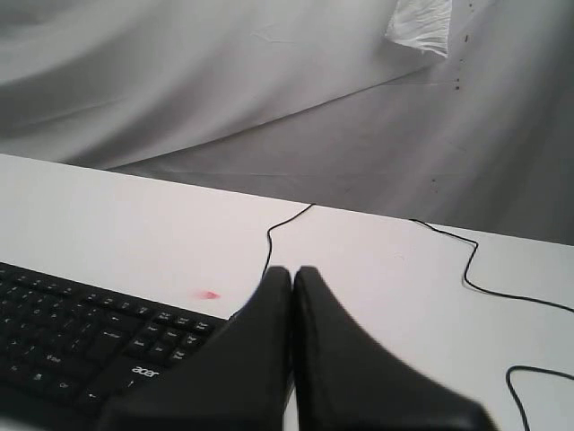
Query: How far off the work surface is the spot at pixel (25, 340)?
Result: approximately 0.8 in
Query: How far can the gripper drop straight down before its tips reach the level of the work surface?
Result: approximately 8.2 in
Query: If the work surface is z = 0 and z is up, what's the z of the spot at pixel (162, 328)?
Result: approximately 0.8 in
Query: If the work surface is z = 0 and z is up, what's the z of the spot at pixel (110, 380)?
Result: approximately 0.7 in
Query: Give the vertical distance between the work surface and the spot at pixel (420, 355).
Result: approximately 0.0 in
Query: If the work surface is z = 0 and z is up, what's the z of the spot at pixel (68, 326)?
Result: approximately 0.8 in
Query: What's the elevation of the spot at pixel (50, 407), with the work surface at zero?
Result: approximately 0.7 in
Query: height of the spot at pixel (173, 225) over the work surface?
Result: approximately 0.0 in
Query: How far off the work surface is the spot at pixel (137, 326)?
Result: approximately 0.8 in
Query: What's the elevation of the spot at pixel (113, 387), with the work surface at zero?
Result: approximately 0.7 in
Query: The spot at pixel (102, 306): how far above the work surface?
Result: approximately 0.8 in
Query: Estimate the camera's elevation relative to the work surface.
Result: approximately 11.3 in
